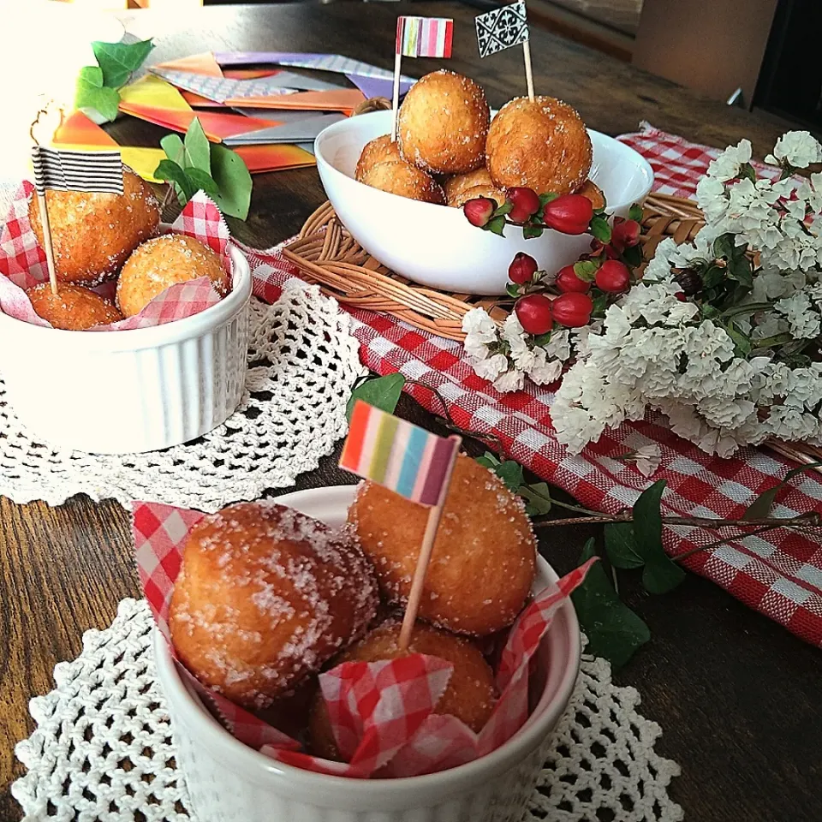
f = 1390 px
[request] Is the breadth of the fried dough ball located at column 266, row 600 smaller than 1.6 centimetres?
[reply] Nope.
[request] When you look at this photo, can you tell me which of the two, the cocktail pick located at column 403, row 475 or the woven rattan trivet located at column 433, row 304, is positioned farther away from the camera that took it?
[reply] The woven rattan trivet.
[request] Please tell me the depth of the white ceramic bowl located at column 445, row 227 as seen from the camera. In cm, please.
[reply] 54.0 centimetres.
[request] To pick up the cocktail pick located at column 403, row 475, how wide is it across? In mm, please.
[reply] 23 millimetres.
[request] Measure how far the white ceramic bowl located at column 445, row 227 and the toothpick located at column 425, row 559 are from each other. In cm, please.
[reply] 27.2 centimetres.
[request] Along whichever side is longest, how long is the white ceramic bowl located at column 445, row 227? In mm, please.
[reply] 124 millimetres.
